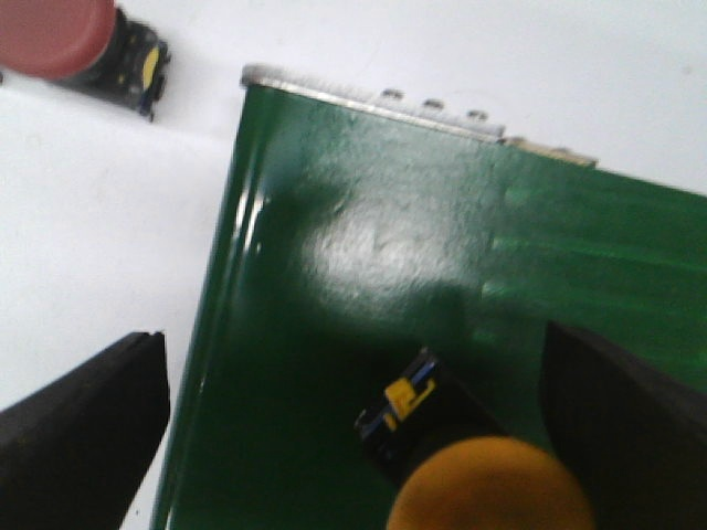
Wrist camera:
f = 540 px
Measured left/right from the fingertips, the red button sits 80 mm to the left.
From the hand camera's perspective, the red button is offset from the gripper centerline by 71 mm up.
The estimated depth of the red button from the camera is 149 mm.
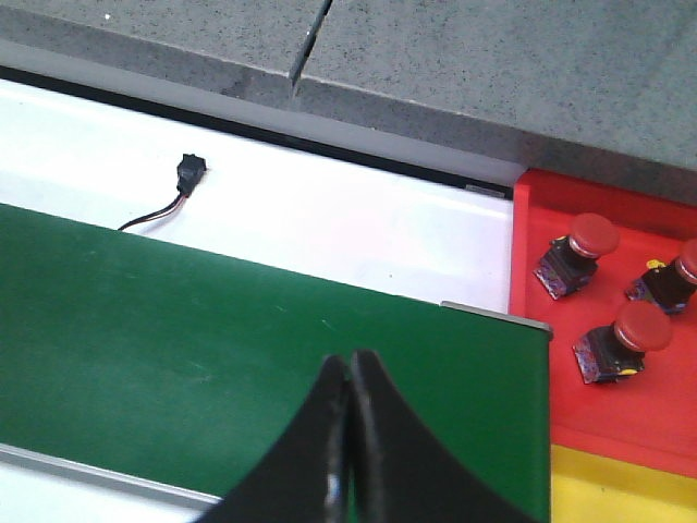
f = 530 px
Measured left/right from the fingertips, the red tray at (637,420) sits 218 mm to the right.
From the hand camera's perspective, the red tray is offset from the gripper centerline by 192 mm down.
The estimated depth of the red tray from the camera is 406 mm.
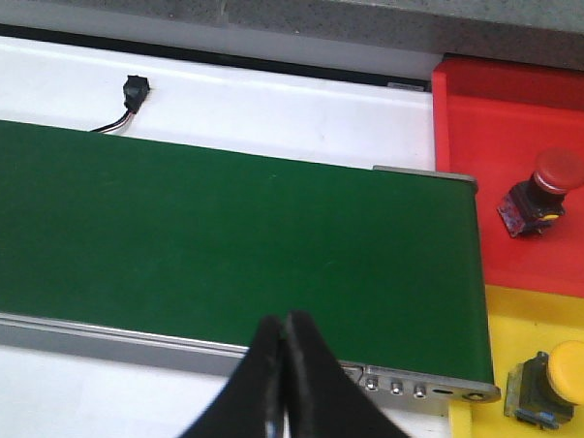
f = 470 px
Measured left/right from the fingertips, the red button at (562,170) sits 202 mm to the right.
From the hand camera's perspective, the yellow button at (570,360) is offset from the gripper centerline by 103 mm down.
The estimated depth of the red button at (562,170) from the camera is 347 mm.
